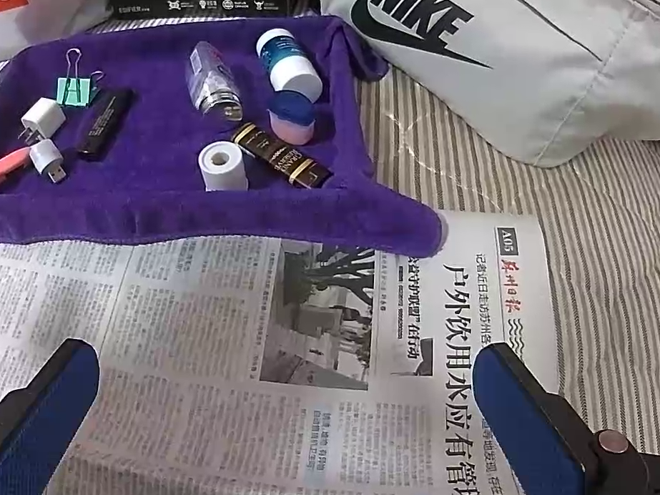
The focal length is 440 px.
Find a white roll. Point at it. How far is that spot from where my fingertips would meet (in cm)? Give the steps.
Where the fingertips would meet: at (290, 339), depth ≈ 12.9 cm
White roll: at (219, 162), depth ≈ 28.5 cm
Ahead = object depth − fingertip depth = 28.5 − 12.9 = 15.6 cm
Right of the fingertips ≈ -4.5 cm
Down from the fingertips ≈ -7.4 cm
Total distance = √(ahead² + right² + down²) = √(15.6² + (-4.5)² + (-7.4)²) = 17.8 cm
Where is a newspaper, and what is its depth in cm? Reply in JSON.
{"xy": [283, 475], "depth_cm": 19.2}
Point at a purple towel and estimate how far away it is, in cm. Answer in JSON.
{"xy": [144, 194], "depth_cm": 25.7}
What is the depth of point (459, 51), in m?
0.290
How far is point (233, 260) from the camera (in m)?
0.271
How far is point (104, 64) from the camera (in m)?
0.389
